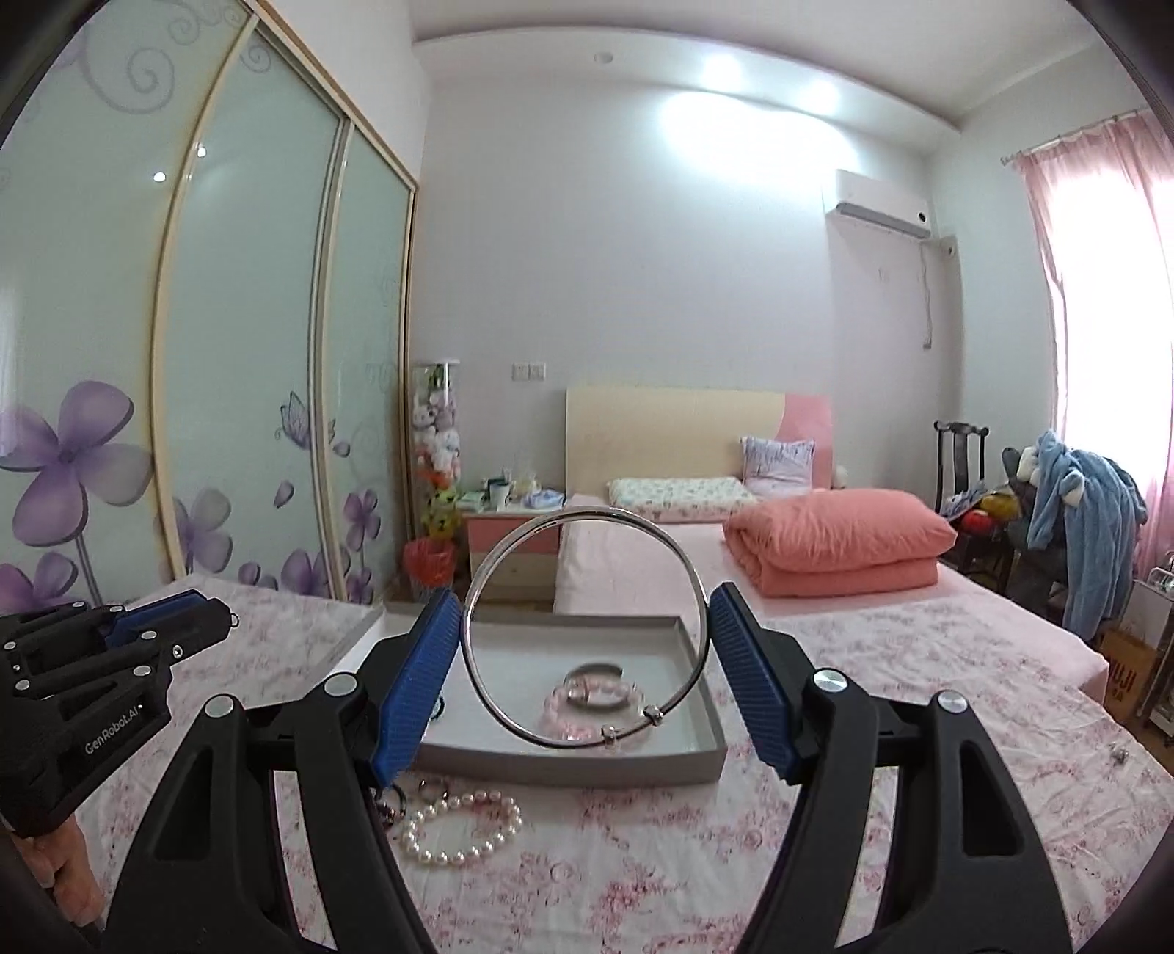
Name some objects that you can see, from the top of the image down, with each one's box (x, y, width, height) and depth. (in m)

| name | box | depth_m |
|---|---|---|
| white air conditioner | [825, 170, 107, 69] | 1.991 |
| floral pillow | [741, 436, 74, 63] | 2.181 |
| floral pillow | [608, 477, 150, 46] | 1.937 |
| pink folded quilt | [723, 489, 233, 108] | 1.133 |
| pink nightstand | [462, 505, 99, 97] | 2.095 |
| red trash bin | [403, 538, 54, 64] | 1.993 |
| gray shallow box | [414, 607, 312, 181] | 0.421 |
| white pearl bracelet | [401, 790, 121, 77] | 0.189 |

